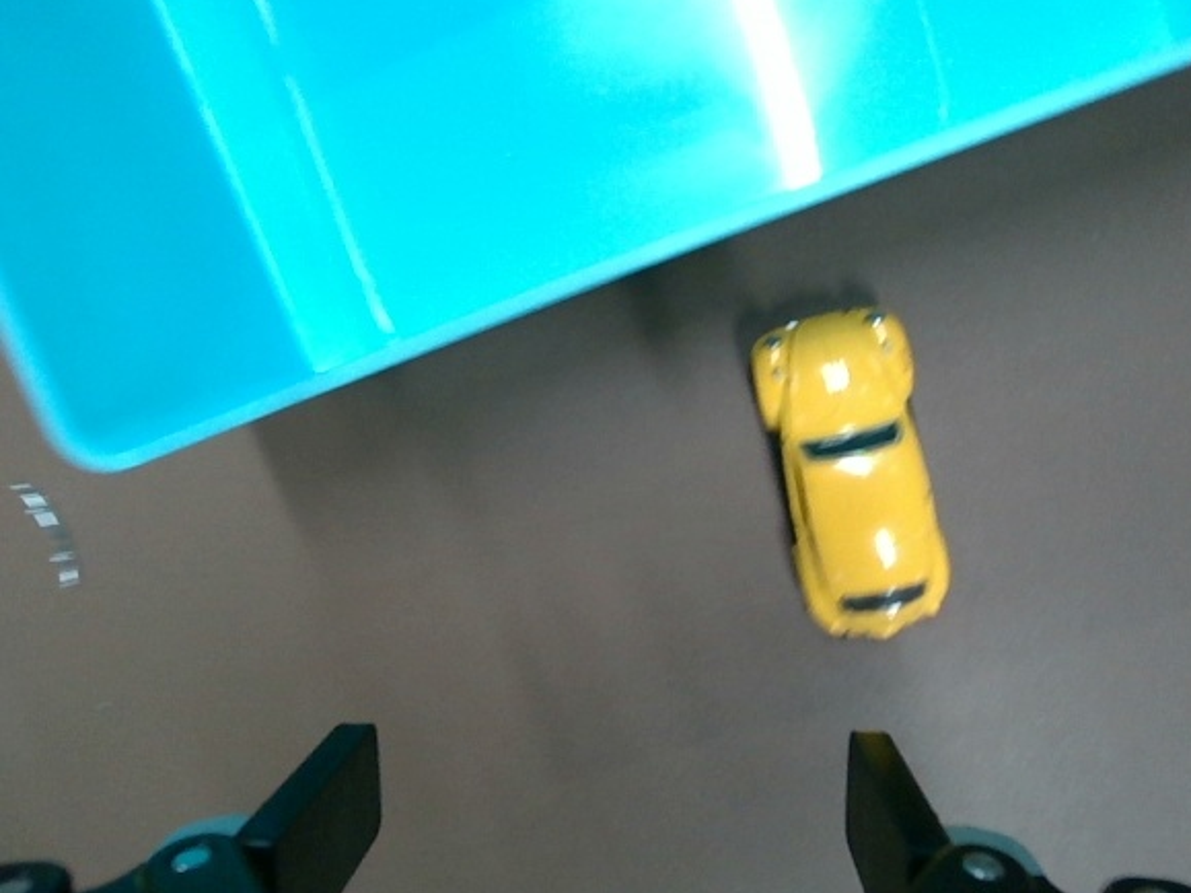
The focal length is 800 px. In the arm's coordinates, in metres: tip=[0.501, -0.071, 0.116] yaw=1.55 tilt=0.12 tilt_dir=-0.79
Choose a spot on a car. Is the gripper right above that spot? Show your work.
Car: at (856, 472)
Where the gripper would land: (664, 589)
Gap right in the picture ≈ 0.061 m
Gap up in the picture ≈ 0.047 m
Picture right, in the arm's axes = (cos(yaw), sin(yaw)) = (cos(1.55), sin(1.55)) = (0.021, 1.000)
Picture up, in the arm's axes = (-sin(yaw), cos(yaw)) = (-1.000, 0.021)
Move = gap right * picture right + gap up * picture up = 0.061 * (0.021, 1.000) + 0.047 * (-1.000, 0.021) = (-0.046, 0.062) m
New position = tip + move = (0.501, -0.071) + (-0.046, 0.062) = (0.455, -0.009) m
Length of the move = sqrt((-0.046)^2 + 0.062^2) = 0.077 m
Lined up (within 0.02 m)? 0.077 >= 0.02, so no
